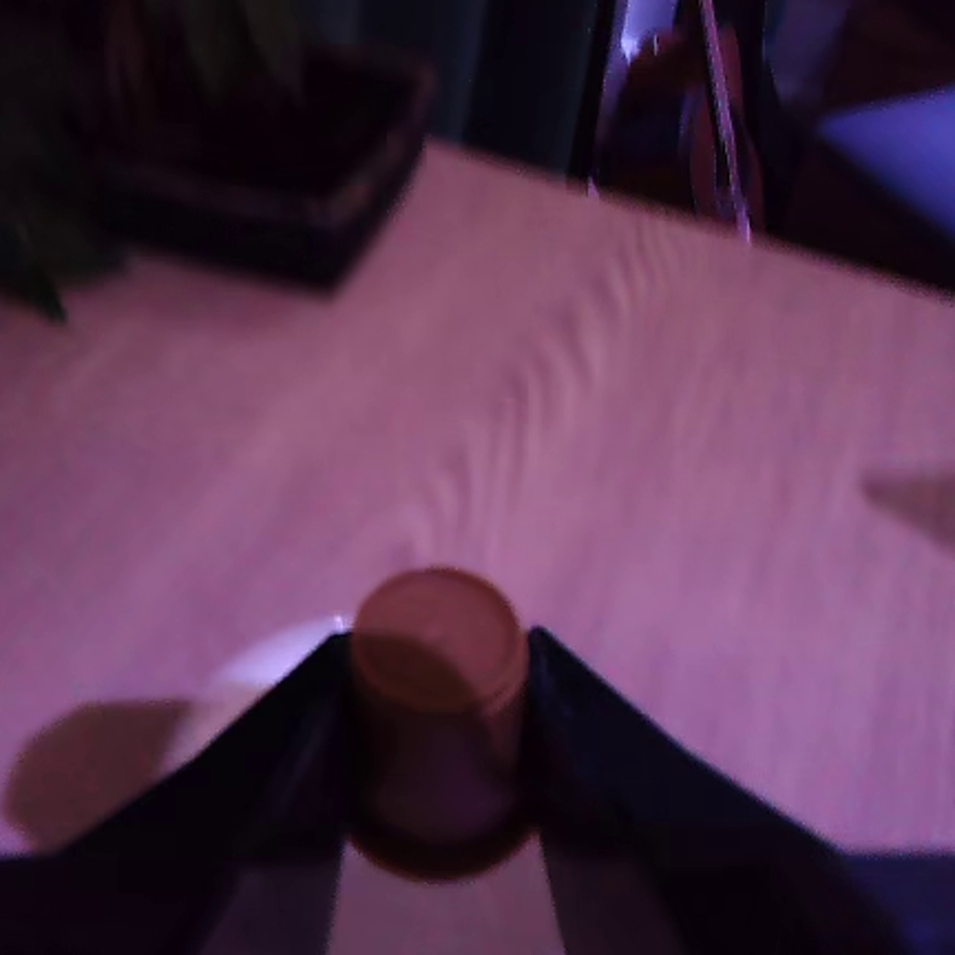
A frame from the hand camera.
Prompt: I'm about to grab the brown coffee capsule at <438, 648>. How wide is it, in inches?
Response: 0.7 in

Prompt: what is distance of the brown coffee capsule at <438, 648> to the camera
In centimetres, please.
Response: 10.6 cm

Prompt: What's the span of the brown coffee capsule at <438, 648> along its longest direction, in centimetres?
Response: 3.6 cm

